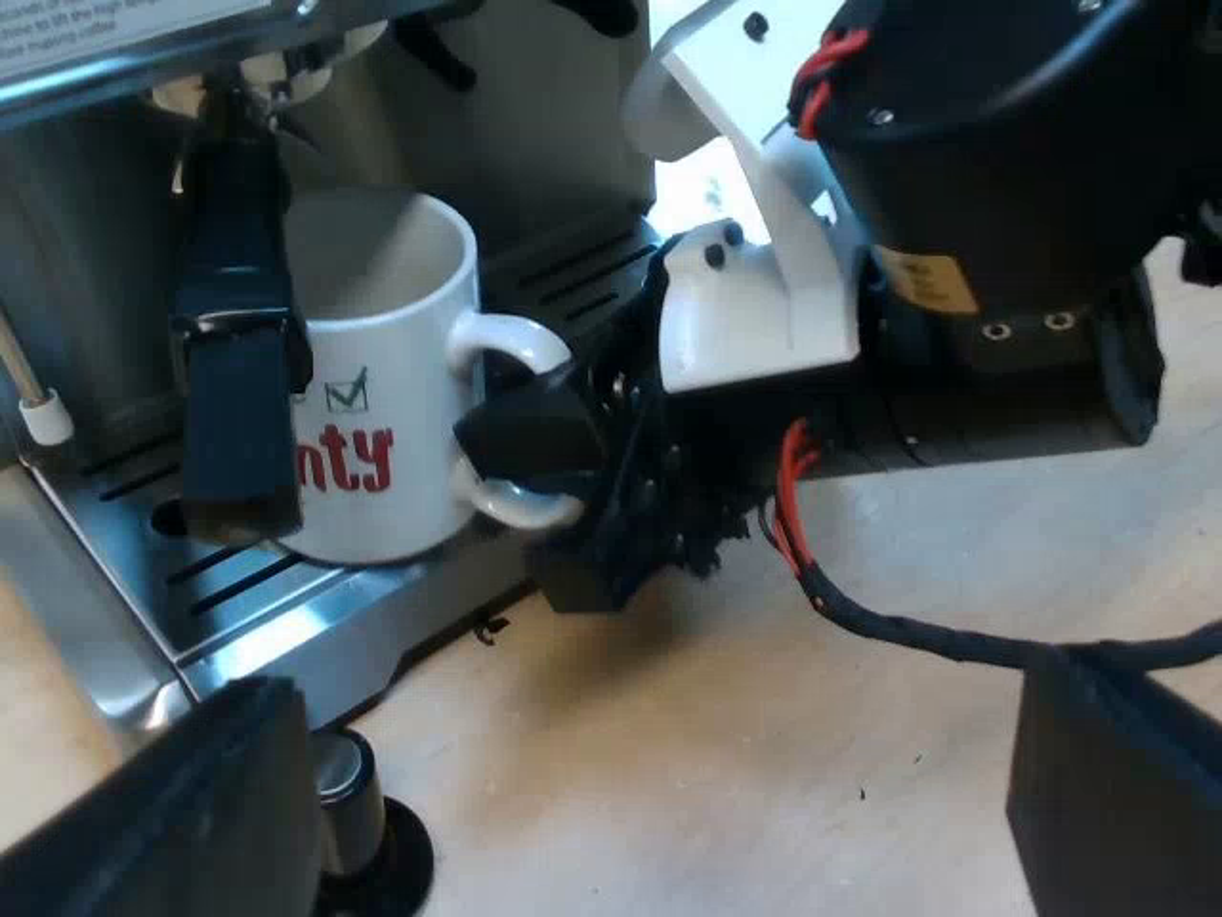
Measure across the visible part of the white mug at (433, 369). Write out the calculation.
Actual span ≈ 10.9 cm
Endpoints: (433, 199), (433, 545)
Apparent span = 545 - 199 = 346 px
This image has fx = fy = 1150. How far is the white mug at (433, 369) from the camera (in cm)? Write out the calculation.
Distance = focal length * actual span / apparent span = 1150 * 10.9 / 346 = 36.2 cm
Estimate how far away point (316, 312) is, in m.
0.355
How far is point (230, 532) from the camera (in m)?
0.215
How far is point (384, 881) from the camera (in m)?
0.346
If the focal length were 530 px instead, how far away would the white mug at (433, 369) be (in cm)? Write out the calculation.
Distance = focal length * actual span / apparent span = 530 * 10.9 / 346 = 16.7 cm
